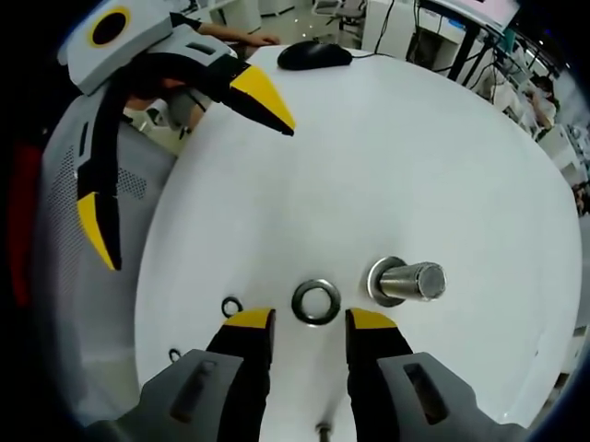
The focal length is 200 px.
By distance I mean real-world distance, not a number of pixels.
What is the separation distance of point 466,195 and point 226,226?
0.24 metres

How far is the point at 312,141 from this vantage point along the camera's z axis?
17.3 cm

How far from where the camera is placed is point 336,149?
0.554 feet

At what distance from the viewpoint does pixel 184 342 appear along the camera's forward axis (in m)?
0.13

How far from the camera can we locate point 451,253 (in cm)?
13.5

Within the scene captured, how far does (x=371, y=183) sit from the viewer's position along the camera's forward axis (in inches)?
6.19

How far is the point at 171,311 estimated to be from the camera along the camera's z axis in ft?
0.45

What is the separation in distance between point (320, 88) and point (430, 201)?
18.0 centimetres

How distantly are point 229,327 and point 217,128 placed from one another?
8.00 inches

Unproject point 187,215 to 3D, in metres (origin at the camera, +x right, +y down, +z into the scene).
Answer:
(-0.107, -0.009, 0.161)

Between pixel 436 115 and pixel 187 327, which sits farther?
pixel 436 115

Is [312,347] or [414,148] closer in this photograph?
[312,347]

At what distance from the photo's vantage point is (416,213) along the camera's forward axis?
148 mm

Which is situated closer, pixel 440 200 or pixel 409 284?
pixel 409 284

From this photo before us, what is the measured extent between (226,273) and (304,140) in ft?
0.45

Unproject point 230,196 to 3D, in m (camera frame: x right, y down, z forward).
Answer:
(-0.063, -0.025, 0.162)

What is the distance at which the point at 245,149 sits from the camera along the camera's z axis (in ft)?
0.58
